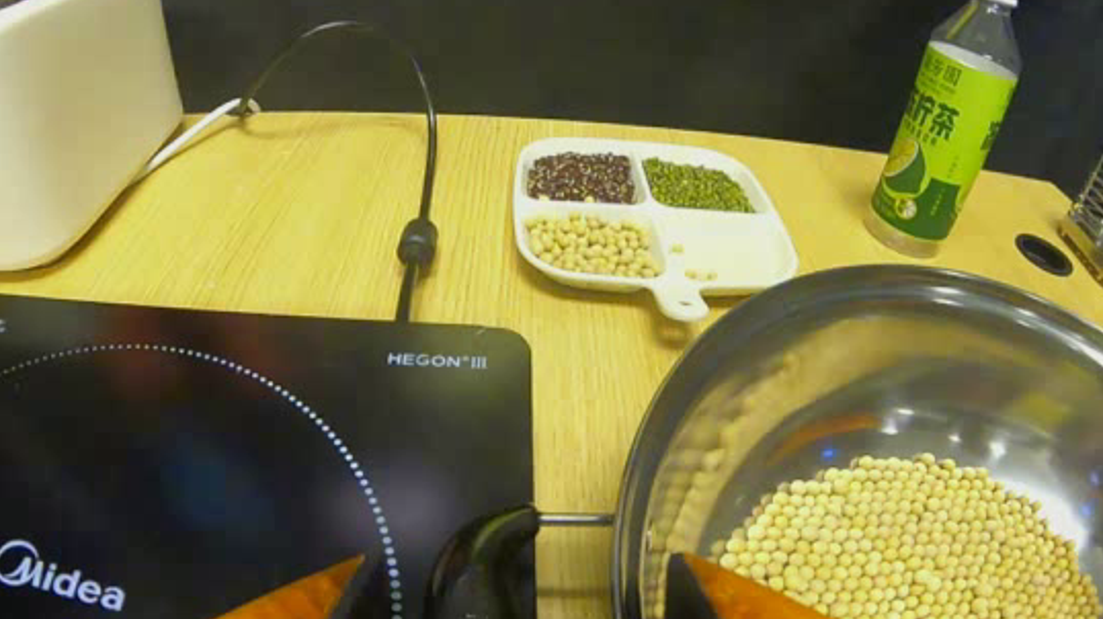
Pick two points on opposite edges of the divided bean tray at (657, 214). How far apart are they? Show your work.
Real size ≈ 15.0 cm
Edge pixels: (514, 217), (793, 246)
Apparent size = √((793 - 514)² + (246 - 217)²) = 281 px
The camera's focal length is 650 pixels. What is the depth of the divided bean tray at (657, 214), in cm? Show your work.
Distance = focal length · real size / apparent size = 650 · 15.0 / 281 = 34.7 cm
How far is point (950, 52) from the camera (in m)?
0.291
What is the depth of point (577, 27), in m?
0.537
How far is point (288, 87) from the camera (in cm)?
53.3
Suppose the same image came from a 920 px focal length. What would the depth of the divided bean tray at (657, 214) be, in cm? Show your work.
Distance = focal length · real size / apparent size = 920 · 15.0 / 281 = 49.1 cm
